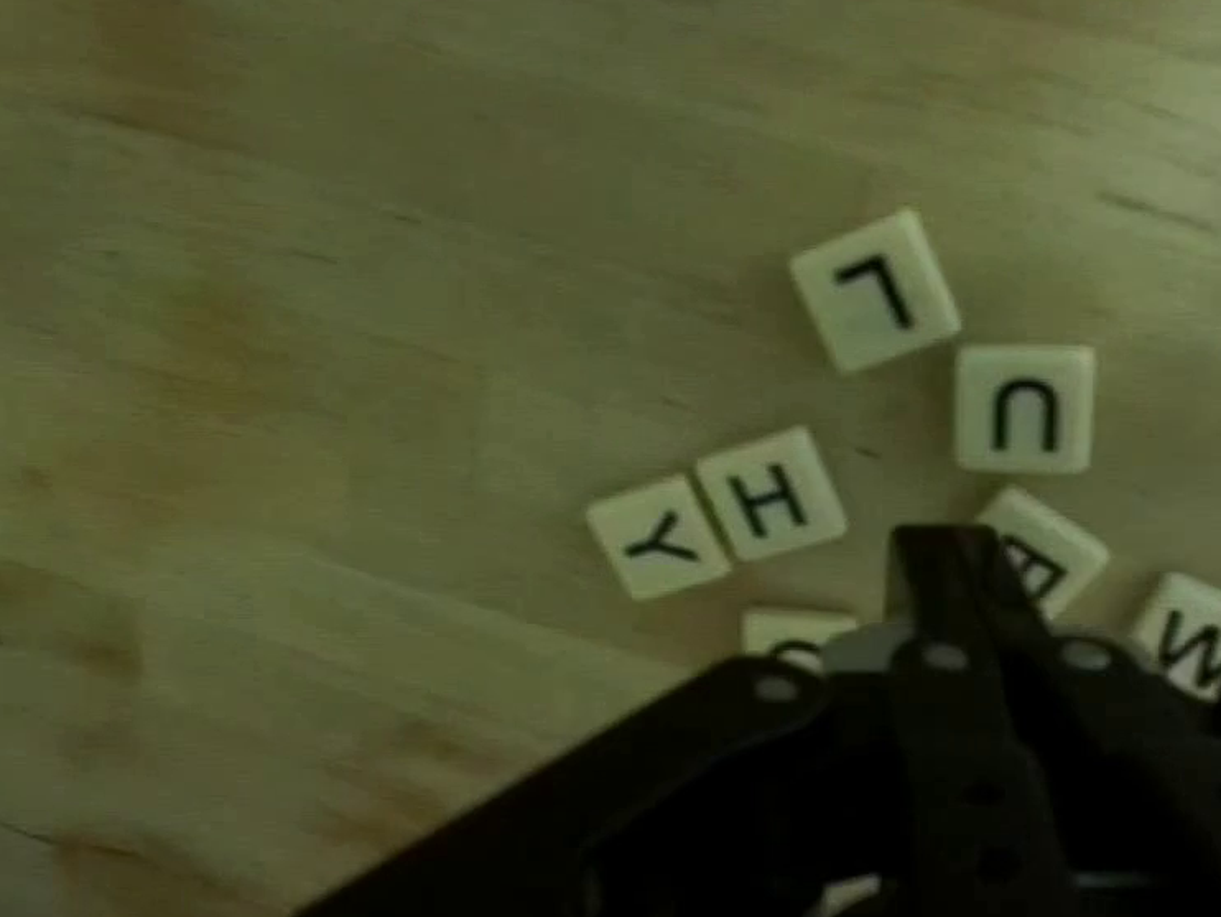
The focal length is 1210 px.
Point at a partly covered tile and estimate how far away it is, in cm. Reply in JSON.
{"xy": [1047, 545], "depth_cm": 17.8}
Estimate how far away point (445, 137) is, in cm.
17.0
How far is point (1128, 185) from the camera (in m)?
0.154
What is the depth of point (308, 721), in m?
0.231
